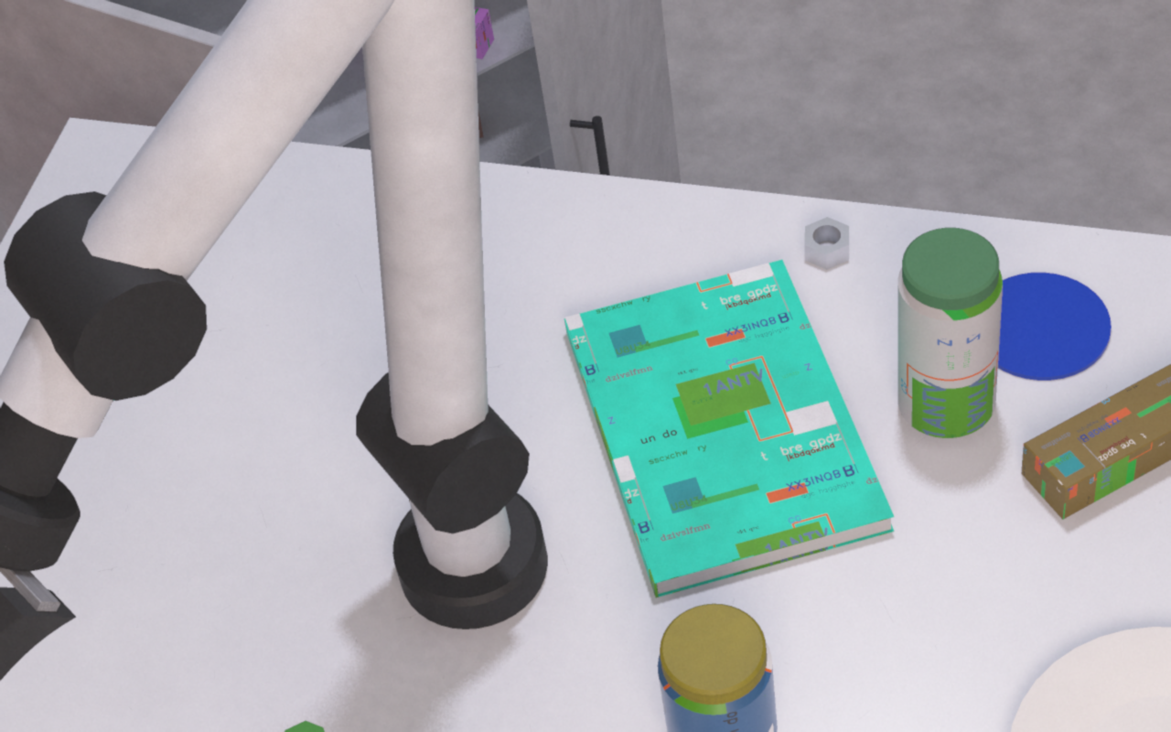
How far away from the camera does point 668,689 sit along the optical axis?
4.278 feet

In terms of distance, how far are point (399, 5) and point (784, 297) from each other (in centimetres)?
54.9

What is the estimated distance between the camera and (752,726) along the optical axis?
1.31 m

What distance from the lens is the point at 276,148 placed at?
1.11m

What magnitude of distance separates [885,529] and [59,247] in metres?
0.59

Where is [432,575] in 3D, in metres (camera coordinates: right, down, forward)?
(-0.099, 0.136, 1.432)

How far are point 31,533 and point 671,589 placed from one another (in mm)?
457

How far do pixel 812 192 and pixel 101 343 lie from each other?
1864 mm

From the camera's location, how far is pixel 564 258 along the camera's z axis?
5.391 feet

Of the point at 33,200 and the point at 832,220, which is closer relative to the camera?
the point at 832,220

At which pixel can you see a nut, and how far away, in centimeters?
(823, 234), 162.1 centimeters

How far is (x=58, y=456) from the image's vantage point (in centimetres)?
116.2

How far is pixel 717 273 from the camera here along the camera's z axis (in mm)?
1618

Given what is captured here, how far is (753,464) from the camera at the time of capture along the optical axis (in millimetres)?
1483

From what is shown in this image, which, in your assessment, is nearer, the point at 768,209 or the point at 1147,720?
the point at 1147,720

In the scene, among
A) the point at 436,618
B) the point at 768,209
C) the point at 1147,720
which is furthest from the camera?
the point at 768,209

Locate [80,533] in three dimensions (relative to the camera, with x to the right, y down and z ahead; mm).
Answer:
(-350, 116, 1529)

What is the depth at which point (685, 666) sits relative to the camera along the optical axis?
4.237ft
